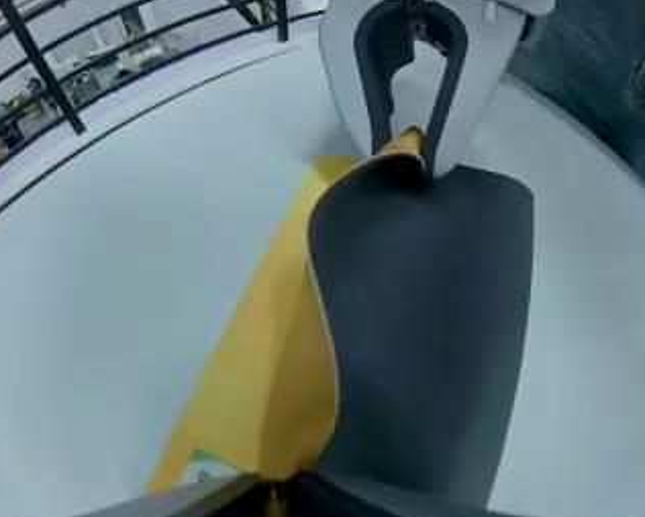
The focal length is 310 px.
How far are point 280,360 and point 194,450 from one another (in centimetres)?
5.8

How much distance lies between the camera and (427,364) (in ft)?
0.440

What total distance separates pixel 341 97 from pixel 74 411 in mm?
218

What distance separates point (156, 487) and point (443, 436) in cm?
13.3

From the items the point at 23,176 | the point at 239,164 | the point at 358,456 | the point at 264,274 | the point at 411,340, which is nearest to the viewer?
the point at 358,456

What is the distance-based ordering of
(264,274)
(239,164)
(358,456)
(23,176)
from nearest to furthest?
(358,456) < (264,274) < (239,164) < (23,176)

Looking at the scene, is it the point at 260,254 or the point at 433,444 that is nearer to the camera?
the point at 433,444

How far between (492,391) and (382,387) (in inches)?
2.54

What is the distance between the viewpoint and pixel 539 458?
0.391 ft

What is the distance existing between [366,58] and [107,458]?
0.801 ft

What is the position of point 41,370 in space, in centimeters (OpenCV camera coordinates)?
(-15.7, 5.7, 12.1)

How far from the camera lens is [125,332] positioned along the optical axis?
0.139m

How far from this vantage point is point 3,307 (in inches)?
5.49

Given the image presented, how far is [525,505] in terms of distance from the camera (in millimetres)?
107

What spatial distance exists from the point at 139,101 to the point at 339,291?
1.927 m

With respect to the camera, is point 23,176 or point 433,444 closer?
point 433,444

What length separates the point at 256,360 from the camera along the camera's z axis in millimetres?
136

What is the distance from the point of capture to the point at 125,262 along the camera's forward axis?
162 mm

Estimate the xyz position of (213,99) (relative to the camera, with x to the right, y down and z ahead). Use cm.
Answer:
(-9.1, -14.5, 25.6)

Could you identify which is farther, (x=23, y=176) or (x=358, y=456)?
(x=23, y=176)

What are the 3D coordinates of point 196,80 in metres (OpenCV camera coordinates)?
(-0.679, -1.053, 1.619)

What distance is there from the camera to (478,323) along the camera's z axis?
0.148m

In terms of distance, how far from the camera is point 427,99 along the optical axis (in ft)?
0.874
